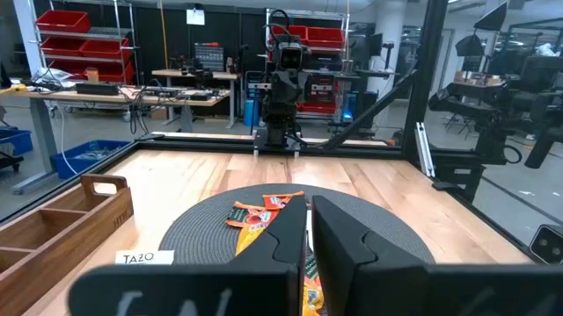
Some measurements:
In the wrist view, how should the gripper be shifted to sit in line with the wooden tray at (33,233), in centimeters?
32.2 cm left and 15.0 cm down in the gripper's own frame.
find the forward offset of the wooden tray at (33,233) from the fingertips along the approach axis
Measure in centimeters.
20.1 cm or so.
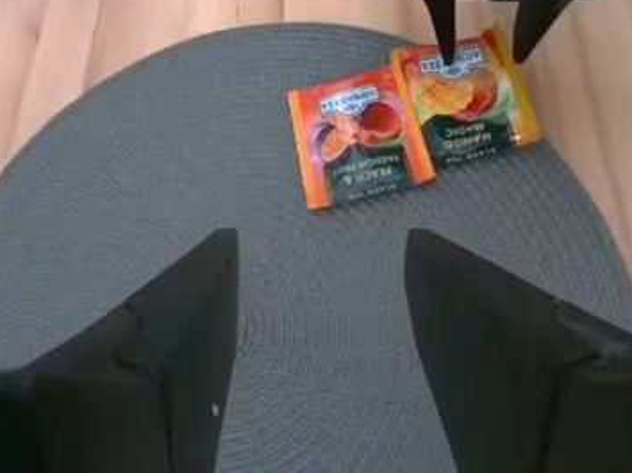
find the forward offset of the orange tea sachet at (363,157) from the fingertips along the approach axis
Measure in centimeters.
18.7 cm or so.
